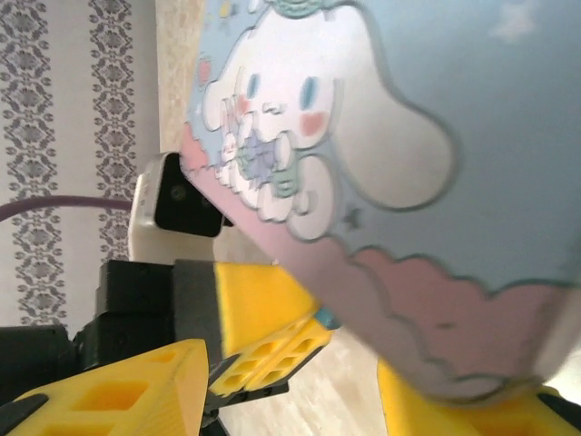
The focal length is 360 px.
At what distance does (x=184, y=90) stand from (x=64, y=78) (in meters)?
0.285

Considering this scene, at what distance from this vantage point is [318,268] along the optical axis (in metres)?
0.085

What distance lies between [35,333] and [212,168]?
0.140 meters

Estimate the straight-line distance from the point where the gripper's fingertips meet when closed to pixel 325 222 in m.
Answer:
0.038

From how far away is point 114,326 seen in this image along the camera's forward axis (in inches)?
5.87

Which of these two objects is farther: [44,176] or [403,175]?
[44,176]

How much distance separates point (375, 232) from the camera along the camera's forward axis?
0.070 metres

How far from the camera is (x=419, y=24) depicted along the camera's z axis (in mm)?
62

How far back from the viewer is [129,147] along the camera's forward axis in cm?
68.0

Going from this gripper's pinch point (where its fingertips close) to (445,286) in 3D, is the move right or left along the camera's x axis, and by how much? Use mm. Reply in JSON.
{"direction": "right", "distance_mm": 24}

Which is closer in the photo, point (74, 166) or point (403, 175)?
point (403, 175)

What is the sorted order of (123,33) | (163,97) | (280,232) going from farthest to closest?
(123,33) > (163,97) > (280,232)

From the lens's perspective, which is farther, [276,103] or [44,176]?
[44,176]

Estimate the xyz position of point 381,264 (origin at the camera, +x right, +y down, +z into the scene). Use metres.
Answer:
(0.017, 0.008, 0.068)

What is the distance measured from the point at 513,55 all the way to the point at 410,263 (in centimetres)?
3.5

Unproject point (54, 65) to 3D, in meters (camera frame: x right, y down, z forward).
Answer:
(-0.406, -0.269, 0.608)

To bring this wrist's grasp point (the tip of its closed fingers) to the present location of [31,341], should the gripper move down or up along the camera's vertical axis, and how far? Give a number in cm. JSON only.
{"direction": "down", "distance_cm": 2.7}

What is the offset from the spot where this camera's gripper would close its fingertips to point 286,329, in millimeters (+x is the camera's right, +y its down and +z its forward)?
(-2, 2, 30)

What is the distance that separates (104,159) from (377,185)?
70.3 centimetres

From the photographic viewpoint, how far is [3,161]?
58.6cm

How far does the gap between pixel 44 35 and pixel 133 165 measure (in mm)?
251

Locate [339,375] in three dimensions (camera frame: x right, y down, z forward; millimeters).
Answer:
(31, 97, 225)

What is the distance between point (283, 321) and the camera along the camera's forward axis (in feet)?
0.403

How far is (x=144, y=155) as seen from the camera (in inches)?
27.33

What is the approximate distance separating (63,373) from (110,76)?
622mm

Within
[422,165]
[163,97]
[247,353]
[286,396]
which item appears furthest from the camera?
[163,97]

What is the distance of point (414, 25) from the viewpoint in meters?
0.063
